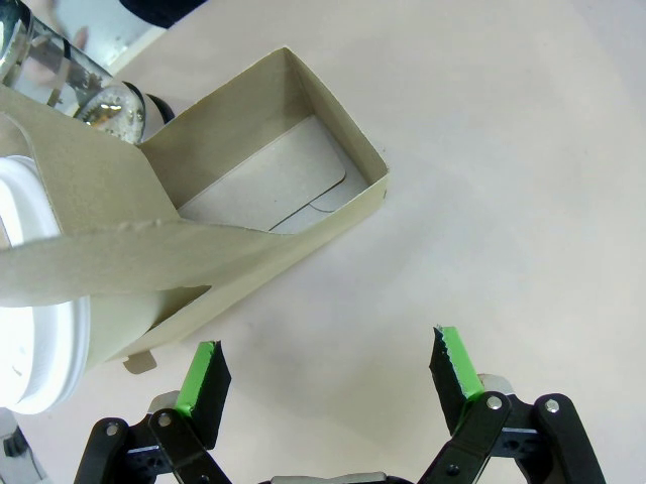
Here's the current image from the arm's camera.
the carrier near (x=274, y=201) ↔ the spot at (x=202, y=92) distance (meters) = 0.118
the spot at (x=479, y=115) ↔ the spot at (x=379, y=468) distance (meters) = 0.265
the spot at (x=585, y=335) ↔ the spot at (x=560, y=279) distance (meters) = 0.048
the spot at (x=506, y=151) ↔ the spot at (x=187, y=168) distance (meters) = 0.222
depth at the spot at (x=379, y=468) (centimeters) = 22.7
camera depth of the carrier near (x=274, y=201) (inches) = 10.0
